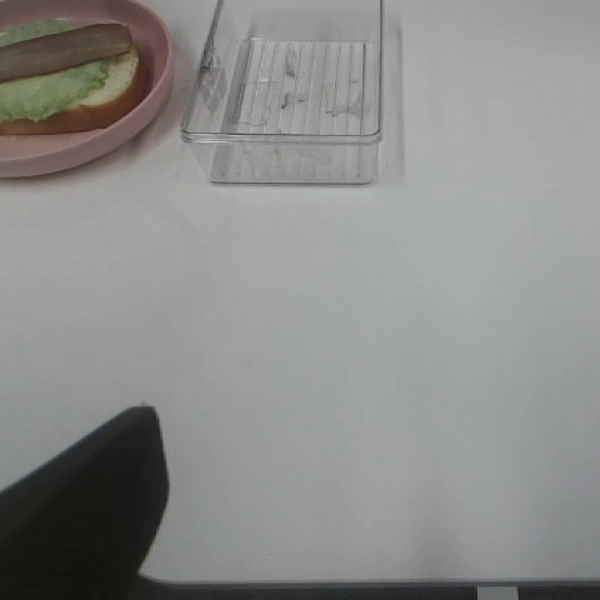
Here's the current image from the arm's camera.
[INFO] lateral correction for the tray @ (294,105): left: 3 inches
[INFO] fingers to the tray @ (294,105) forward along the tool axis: 16 inches
